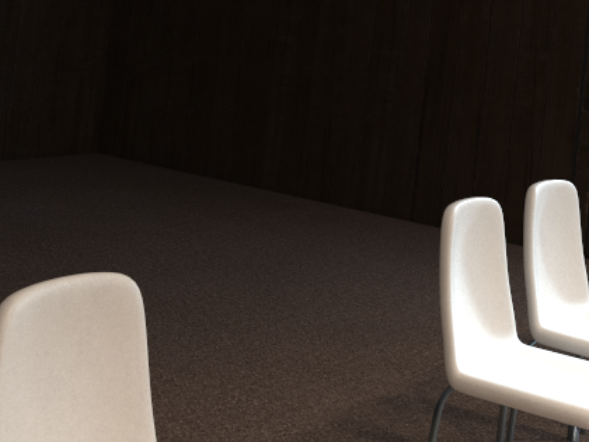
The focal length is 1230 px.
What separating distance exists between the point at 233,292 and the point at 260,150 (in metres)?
2.94

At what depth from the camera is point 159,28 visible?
9226mm

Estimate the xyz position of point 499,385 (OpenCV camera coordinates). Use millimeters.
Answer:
(541, 420, 3374)

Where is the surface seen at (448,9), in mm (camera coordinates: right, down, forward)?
(985, -1339, 7817)

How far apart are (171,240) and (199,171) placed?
2241 mm

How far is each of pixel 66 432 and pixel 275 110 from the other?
253 inches

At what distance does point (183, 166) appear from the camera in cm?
920

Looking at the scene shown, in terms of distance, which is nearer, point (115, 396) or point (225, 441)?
point (115, 396)

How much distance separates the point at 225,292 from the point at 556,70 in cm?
271

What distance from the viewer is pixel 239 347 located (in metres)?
5.14

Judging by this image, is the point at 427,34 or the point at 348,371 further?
the point at 427,34

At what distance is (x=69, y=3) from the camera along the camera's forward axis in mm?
9079

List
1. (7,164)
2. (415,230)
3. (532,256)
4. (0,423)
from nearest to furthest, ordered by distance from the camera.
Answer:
(0,423) < (532,256) < (415,230) < (7,164)

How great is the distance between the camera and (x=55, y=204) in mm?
7590

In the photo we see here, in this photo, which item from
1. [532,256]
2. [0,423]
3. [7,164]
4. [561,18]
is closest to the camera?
[0,423]

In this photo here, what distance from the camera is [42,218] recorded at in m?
7.17

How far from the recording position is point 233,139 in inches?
351

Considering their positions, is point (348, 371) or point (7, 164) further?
point (7, 164)

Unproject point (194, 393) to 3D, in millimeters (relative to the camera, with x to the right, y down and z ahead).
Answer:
(-345, 581, 4567)

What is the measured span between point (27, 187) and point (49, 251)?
1725 mm

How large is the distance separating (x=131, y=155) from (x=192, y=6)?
1.24 metres

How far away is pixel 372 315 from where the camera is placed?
5.81m

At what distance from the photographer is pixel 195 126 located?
9102mm
